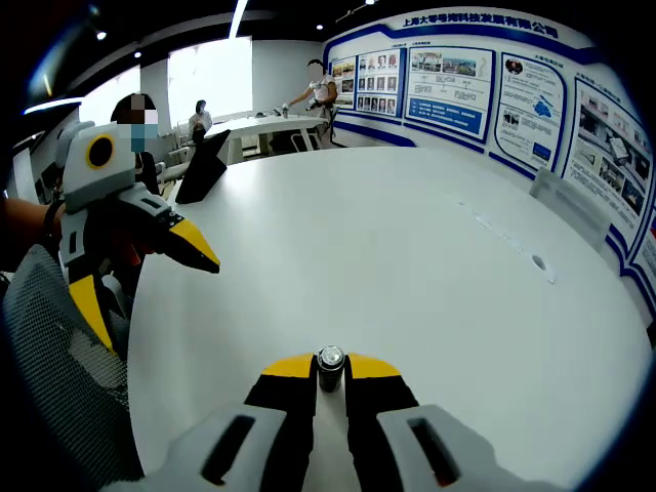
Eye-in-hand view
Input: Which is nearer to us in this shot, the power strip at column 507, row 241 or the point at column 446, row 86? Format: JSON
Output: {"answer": "power strip at column 507, row 241"}
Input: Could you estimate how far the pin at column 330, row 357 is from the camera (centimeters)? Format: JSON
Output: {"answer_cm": 10.9}
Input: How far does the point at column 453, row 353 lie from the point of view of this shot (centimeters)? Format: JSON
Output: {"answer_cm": 15.8}
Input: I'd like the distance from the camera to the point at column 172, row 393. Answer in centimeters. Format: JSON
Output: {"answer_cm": 11.4}
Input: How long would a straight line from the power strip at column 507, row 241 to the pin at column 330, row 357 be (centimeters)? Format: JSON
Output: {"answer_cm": 38.7}
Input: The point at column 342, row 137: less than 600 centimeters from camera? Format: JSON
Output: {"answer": true}
